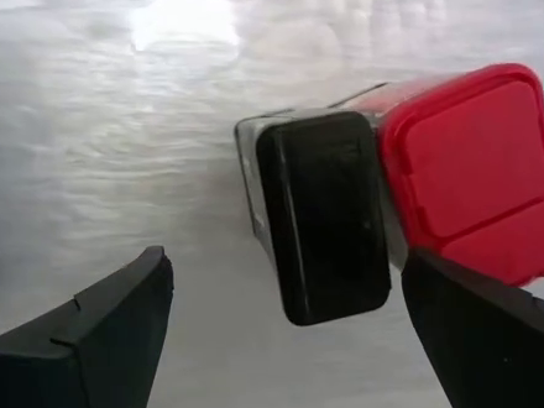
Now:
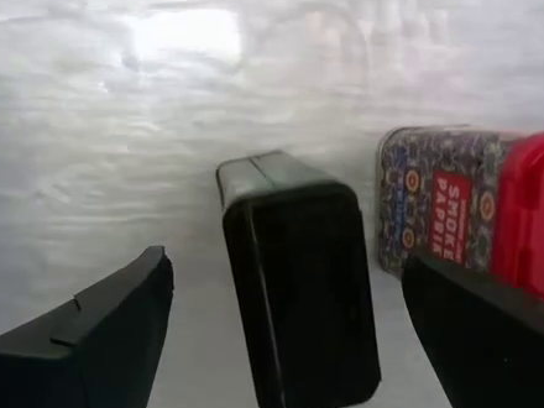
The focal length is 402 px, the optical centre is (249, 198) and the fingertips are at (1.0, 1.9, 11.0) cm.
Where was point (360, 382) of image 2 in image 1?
[374, 290]
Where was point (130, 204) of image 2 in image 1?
[155, 159]
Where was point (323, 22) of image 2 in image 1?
[321, 3]
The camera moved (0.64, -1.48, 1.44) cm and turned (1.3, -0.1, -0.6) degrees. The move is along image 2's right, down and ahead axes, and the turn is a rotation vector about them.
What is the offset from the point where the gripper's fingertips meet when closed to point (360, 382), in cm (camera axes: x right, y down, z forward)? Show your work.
Match in image 1: (374, 290)
Lens distortion: small
Corrected for the turn = (374, 290) rotated by (-1.3, 0.1, 0.6) degrees = (374, 301)
Parallax in y = 301 - 382 = -81 px
Pixels from centre = 301 - 198 = 103 px
Depth = (focal length * move down - pixels from centre * move ahead) / parallax = (402 * (-1.48) - 103 * 1.44) / (-81) = (-594.96 - 148.32) / (-81) = -743.28 / (-81) = 9.2 cm
Right of the camera = (x - centre x) * depth / focal length = (360 - 249) * 9.2 / 402 = 2.5 cm
Down from the camera = (y - centre y) * depth / focal length = (382 - 198) * 9.2 / 402 = 4.2 cm
From the fingertips = (right, down, depth) - fingertips = (2.5, 4.2, 9.2) - (1.0, 1.9, 11.0) = (1.5, 2.3, -1.8) cm
Would closing now pinch that exact spot? maybe
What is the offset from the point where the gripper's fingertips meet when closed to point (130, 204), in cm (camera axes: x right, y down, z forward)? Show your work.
Match in image 1: (155, 159)
Lens distortion: small
Corrected for the turn = (155, 159) rotated by (-1.3, 0.1, 0.6) degrees = (156, 167)
Parallax in y = 167 - 204 = -37 px
Pixels from centre = 167 - 198 = -31 px
Depth = (focal length * move down - pixels from centre * move ahead) / parallax = (402 * (-1.48) - (-31) * 1.44) / (-37) = (-594.96 - (-44.64)) / (-37) = -550.32 / (-37) = 14.9 cm
Right of the camera = (x - centre x) * depth / focal length = (130 - 249) * 14.9 / 402 = -4.4 cm
Down from the camera = (y - centre y) * depth / focal length = (204 - 198) * 14.9 / 402 = 0.2 cm
From the fingertips = (right, down, depth) - fingertips = (-4.4, 0.2, 14.9) - (1.0, 1.9, 11.0) = (-5.4, -1.7, 3.9) cm
Would closing now pinch that exact spot? no
